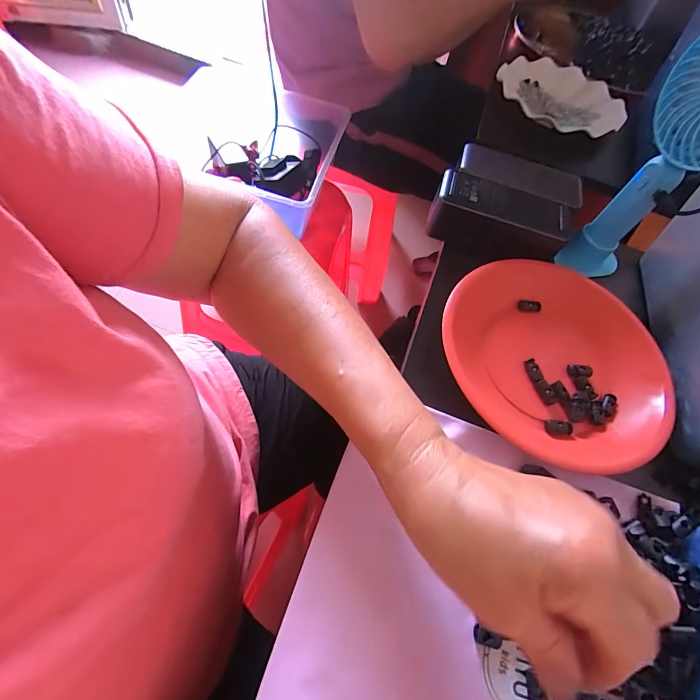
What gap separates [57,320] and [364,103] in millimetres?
793

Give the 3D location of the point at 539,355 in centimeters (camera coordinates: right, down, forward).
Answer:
(17.3, 0.5, 34.9)

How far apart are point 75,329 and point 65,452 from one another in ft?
0.160

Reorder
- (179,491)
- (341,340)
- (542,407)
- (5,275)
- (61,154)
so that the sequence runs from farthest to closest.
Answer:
(542,407) > (341,340) > (179,491) > (61,154) > (5,275)

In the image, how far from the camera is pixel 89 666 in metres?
0.147

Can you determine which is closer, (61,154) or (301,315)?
(61,154)

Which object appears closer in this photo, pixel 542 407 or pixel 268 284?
pixel 268 284

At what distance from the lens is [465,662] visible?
227mm

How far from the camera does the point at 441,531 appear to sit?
17.1 centimetres

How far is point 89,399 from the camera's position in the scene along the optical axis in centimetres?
15.9

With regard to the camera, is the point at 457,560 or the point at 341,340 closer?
the point at 457,560

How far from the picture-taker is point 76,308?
0.515 feet

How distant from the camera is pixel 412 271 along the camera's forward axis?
1.427 meters

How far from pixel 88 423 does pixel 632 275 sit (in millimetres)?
521

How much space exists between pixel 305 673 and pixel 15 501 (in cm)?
17.3

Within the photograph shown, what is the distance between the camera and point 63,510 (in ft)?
0.483

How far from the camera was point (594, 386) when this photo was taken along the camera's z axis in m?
0.335

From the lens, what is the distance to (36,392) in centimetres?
14.3

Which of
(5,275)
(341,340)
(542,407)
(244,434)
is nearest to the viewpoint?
(5,275)

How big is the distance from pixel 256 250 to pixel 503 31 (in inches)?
32.92

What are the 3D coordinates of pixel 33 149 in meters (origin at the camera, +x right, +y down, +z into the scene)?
(-0.126, -0.080, 0.152)

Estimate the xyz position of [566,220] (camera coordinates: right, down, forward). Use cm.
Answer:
(22.0, -13.2, 38.8)

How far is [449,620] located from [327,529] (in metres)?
0.091
